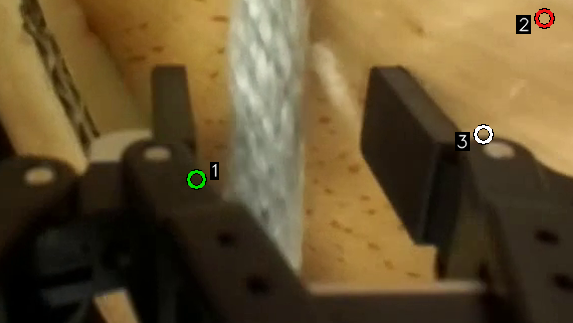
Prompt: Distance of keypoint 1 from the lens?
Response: Maybe 11.7 cm.

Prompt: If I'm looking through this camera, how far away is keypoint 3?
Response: It's roughly 17.4 cm from the lens.

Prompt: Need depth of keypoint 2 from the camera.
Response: I'd estimate 15.8 cm.

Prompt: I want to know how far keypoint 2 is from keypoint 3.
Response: Roughly 2.9 cm.

